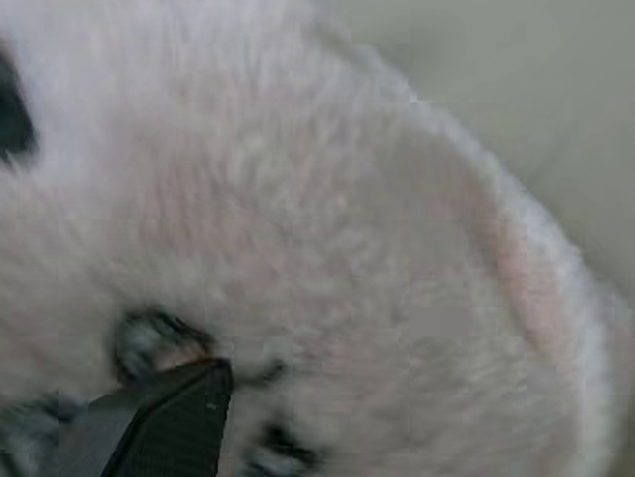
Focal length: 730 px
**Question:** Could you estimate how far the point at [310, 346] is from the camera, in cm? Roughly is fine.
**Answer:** 11

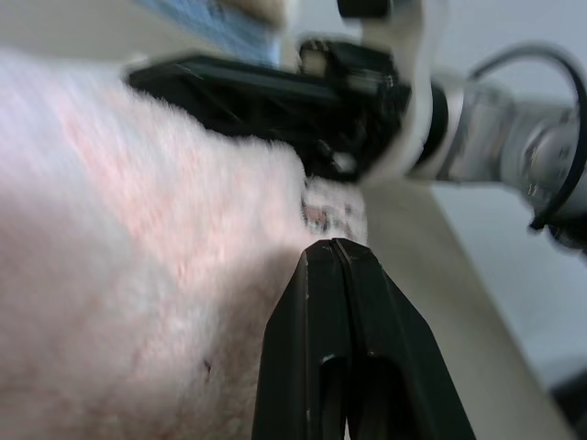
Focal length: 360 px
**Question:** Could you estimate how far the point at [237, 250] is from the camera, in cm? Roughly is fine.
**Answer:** 9

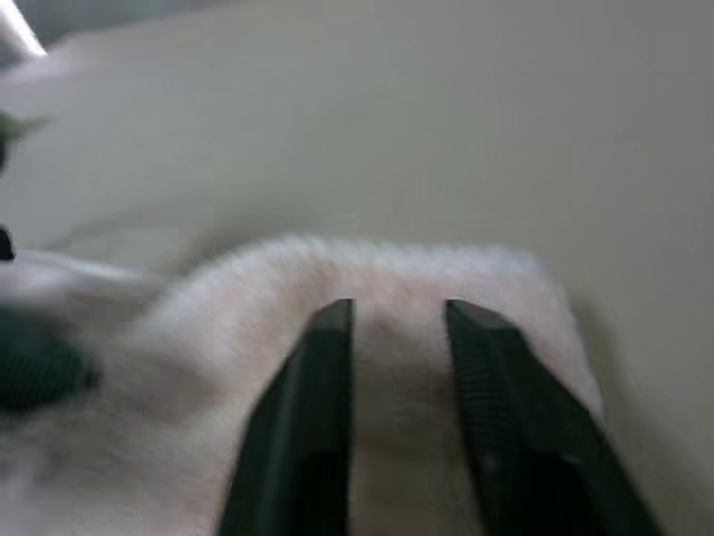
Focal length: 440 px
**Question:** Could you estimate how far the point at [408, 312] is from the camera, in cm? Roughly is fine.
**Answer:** 11

